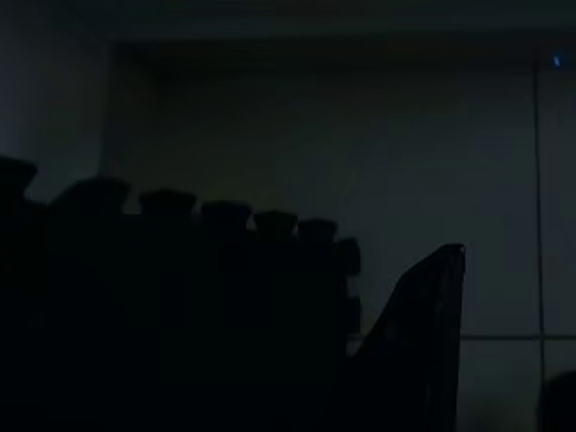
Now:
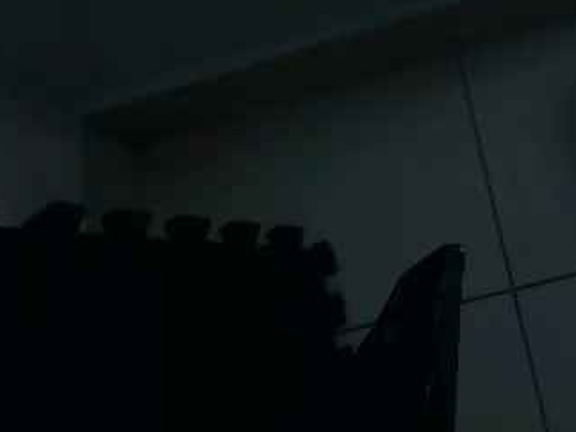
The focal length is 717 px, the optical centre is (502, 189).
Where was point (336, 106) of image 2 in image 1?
[391, 89]
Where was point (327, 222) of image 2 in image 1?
[357, 214]
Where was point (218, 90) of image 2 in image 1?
[270, 42]
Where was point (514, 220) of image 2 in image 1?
[557, 264]
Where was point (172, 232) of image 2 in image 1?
[207, 215]
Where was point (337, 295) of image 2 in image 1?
[356, 298]
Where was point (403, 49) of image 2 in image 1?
[480, 50]
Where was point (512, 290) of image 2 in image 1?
[541, 337]
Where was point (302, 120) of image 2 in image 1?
[350, 95]
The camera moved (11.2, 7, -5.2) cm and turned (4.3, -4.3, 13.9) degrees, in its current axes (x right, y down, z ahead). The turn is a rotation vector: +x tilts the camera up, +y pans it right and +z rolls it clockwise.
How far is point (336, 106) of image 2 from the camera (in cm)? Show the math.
Match in image 1: (391, 89)
Lens distortion: small
With the camera's turn undone = (391, 89) rotated by (-4.3, 4.3, -13.9) degrees = (432, 166)
Shift in x = 432 - 336 = 96 px
Pixels from centre = 432 - 502 = -70 px
Depth = (focal length * move right - pixels from centre * move ahead) / shift = (717 * 11.2 - (-70) * (-5.2)) / 96 = (8030.4 - 364) / 96 = 7666.4 / 96 = 79.9 cm
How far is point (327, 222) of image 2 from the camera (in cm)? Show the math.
Match in image 1: (357, 214)
Lens distortion: small
With the camera's turn undone = (357, 214) rotated by (-4.3, 4.3, -13.9) degrees = (428, 295)
Shift in x = 428 - 327 = 101 px
Pixels from centre = 428 - 502 = -74 px
Depth = (focal length * move right - pixels from centre * move ahead) / shift = (717 * 11.2 - (-74) * (-5.2)) / 101 = (8030.4 - 384.8) / 101 = 7645.6 / 101 = 75.7 cm
